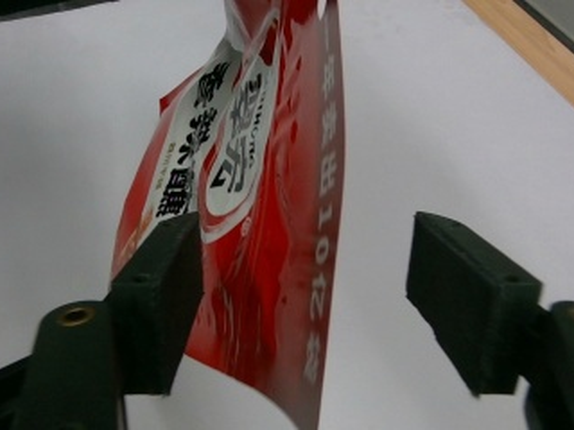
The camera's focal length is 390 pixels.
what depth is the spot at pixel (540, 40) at That's 428 millimeters.
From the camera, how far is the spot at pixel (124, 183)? Roughly 284 millimeters.
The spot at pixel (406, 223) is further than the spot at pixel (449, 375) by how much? By about 47 millimeters.
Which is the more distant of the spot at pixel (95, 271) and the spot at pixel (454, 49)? Probably the spot at pixel (454, 49).
